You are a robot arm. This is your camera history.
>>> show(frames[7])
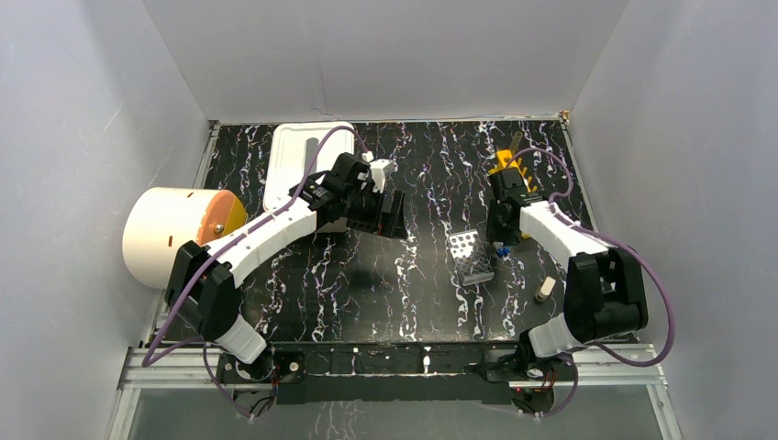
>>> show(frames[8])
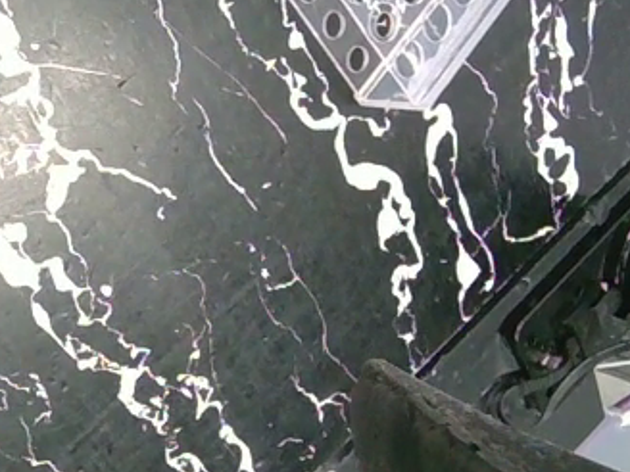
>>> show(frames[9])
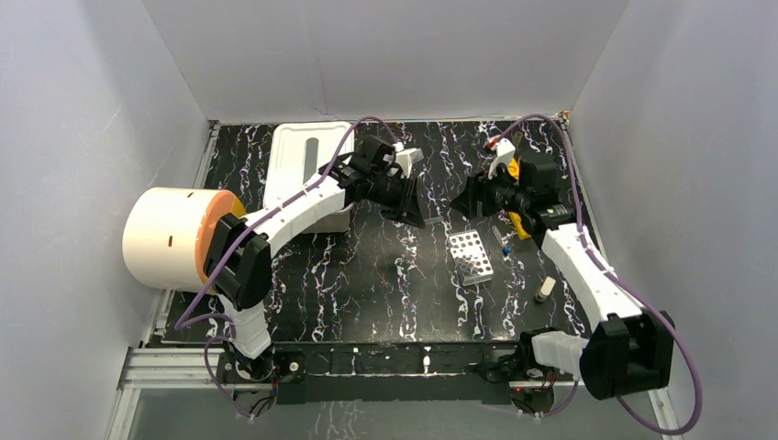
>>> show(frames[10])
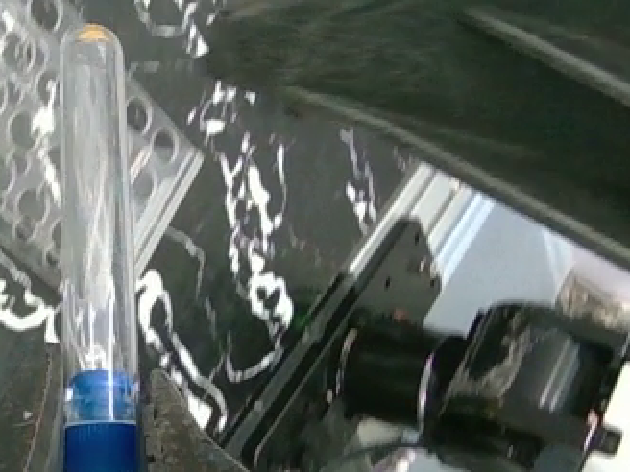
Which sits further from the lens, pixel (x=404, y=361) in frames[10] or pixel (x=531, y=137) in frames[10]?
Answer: pixel (x=404, y=361) in frames[10]
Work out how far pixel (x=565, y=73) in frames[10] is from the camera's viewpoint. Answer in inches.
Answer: 5.1
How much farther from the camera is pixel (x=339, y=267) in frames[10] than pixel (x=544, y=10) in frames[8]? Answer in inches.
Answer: 3.1
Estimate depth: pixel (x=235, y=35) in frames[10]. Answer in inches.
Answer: 4.7
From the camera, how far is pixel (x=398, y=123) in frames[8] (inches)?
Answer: 15.0
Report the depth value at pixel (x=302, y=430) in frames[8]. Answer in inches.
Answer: 15.0
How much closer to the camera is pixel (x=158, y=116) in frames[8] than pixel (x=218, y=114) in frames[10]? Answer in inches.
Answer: 4.2
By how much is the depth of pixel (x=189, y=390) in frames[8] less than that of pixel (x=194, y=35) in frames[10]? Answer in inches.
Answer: 2.1
